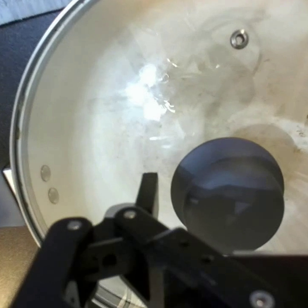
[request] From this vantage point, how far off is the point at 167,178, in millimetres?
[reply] 285 mm
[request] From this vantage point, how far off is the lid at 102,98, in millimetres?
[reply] 258 mm
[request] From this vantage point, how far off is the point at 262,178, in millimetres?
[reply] 152 mm
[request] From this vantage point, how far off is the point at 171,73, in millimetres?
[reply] 253 mm
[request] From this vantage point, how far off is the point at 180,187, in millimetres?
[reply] 166 mm
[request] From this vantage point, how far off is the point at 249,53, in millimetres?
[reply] 241 mm
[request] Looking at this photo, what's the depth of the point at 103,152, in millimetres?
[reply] 276 mm
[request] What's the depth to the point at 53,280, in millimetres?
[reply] 86 mm
